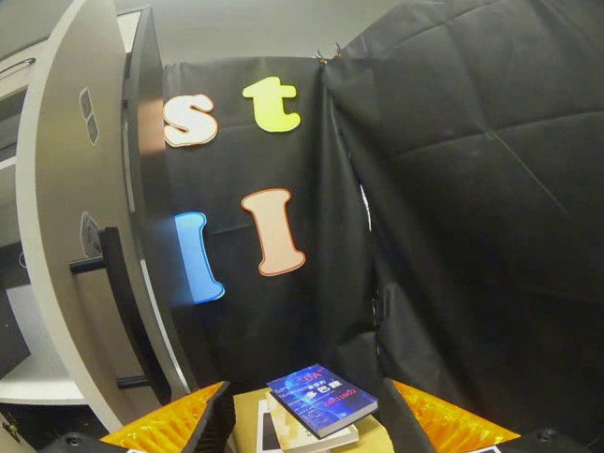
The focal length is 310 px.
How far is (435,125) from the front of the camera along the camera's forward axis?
2.153 ft

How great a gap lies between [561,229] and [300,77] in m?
1.112

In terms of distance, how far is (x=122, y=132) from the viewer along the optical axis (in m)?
0.335

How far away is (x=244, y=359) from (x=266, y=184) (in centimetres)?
69.0

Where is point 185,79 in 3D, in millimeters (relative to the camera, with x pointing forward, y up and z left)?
(920, 623, 417)

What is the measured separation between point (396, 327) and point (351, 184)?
593 mm

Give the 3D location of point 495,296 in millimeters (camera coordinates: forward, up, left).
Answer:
(568, -168, -445)

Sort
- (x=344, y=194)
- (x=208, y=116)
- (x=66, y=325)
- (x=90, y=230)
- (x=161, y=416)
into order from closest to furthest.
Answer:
(x=161, y=416), (x=66, y=325), (x=90, y=230), (x=208, y=116), (x=344, y=194)

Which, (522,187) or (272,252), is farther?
(272,252)

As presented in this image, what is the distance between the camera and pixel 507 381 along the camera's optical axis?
51.7 cm

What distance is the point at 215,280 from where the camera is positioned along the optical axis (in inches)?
35.66

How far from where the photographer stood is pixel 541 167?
41.8cm

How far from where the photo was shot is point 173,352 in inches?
14.00

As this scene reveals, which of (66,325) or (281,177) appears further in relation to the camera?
(281,177)

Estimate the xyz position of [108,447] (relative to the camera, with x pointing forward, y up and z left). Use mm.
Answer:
(54, -76, 63)

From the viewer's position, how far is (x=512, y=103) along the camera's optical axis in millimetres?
441

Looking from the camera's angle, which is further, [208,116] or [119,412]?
[208,116]

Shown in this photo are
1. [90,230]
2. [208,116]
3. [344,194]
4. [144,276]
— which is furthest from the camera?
[344,194]

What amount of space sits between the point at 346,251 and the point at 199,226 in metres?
0.514

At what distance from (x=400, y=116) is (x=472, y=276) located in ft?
1.719

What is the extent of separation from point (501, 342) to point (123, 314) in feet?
2.446

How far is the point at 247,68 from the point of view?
1031mm

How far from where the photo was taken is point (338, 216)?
1.088 metres
